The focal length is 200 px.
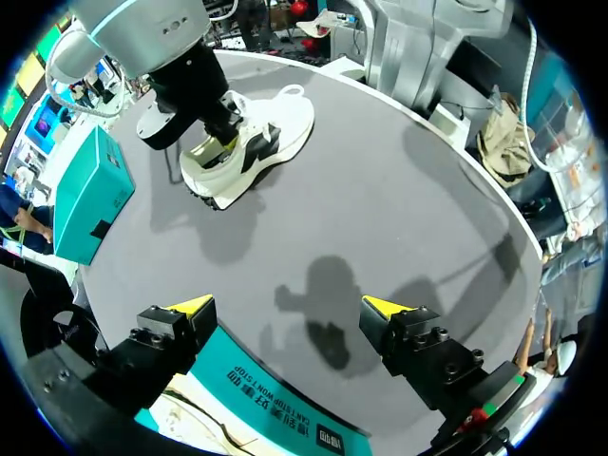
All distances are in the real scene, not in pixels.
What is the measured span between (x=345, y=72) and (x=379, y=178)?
2.760 feet

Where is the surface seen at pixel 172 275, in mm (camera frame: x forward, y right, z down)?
(321, -238, 90)

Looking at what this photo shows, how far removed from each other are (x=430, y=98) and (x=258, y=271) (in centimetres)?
91.1

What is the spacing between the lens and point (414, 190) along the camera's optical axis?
33.4 cm

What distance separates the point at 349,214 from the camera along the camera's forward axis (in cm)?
33.0

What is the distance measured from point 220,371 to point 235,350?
0.071m

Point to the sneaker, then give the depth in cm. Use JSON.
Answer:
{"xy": [252, 142], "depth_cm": 29.4}

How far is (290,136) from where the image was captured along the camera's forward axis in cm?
35.1

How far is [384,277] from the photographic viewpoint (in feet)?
0.961

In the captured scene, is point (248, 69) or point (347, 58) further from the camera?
point (347, 58)

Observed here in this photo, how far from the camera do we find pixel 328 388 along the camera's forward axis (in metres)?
0.244

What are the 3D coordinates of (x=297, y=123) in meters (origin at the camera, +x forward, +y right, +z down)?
(0.359, 0.000, -0.205)

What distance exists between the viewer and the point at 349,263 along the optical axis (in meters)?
0.305

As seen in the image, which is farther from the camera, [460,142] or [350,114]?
[460,142]

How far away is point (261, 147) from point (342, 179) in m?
0.153

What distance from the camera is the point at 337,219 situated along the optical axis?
1.079 feet

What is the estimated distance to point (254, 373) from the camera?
0.229 metres

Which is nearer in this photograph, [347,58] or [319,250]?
[319,250]
